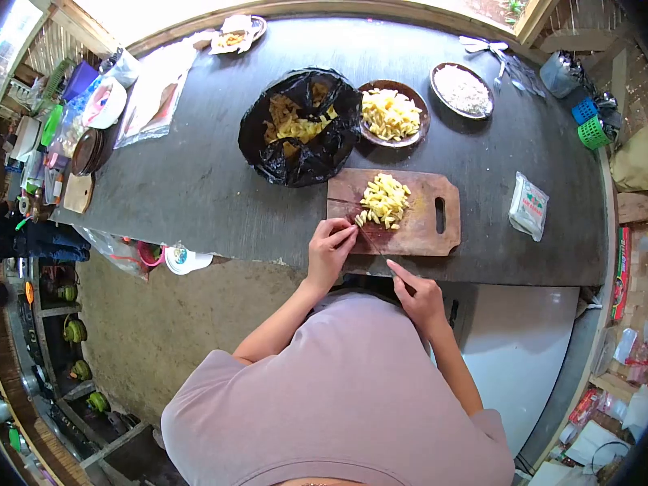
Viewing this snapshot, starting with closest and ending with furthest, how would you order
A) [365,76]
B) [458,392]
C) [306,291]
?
[458,392]
[306,291]
[365,76]

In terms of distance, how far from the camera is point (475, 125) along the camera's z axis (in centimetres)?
50.6

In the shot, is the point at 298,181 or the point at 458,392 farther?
the point at 298,181

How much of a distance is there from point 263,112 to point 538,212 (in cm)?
71.3

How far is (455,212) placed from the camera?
48.9 cm

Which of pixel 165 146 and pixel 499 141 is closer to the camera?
pixel 499 141

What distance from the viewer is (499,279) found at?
504 mm

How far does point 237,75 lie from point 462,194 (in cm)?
67.5

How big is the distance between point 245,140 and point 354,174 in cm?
24.9

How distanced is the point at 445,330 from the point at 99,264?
2671mm

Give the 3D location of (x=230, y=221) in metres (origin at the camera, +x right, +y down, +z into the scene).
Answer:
(-0.221, -0.049, 0.557)

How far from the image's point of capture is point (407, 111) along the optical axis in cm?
49.1

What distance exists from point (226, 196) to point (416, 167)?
1.475 ft

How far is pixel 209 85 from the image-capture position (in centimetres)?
56.9

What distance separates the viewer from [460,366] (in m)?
0.369

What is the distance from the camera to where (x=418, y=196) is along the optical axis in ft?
1.639

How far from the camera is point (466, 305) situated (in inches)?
25.05

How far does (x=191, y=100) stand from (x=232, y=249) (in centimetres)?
47.0

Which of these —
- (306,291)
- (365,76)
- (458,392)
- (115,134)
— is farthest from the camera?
(115,134)

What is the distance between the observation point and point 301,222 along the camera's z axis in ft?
1.756

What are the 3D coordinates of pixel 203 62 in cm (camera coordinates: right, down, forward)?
(-38.1, -57.5, 56.9)

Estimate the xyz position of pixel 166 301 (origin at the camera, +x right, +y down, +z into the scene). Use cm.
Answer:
(-115.4, 44.3, 153.8)
